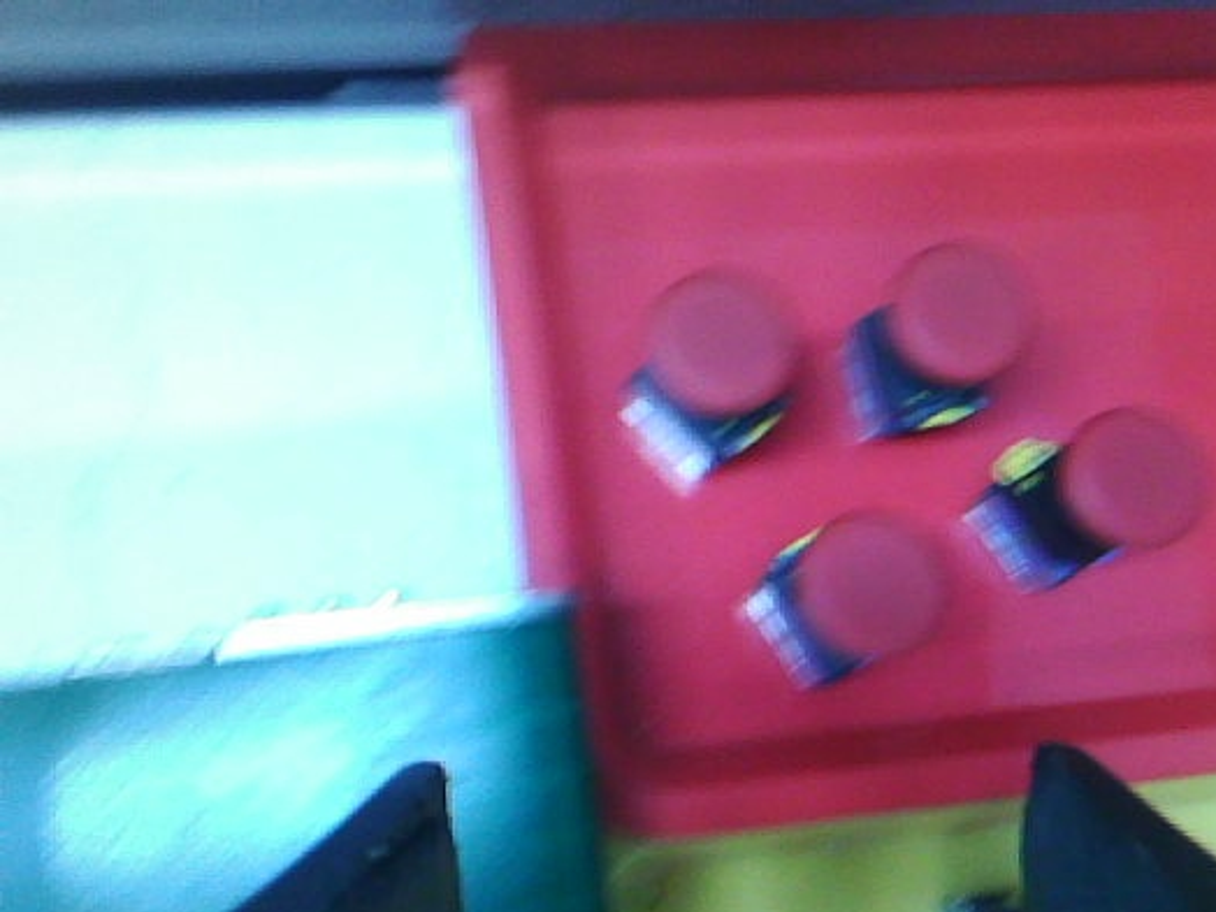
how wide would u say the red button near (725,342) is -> Around 4 cm, I'd say.
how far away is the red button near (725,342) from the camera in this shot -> The depth is 29 cm.
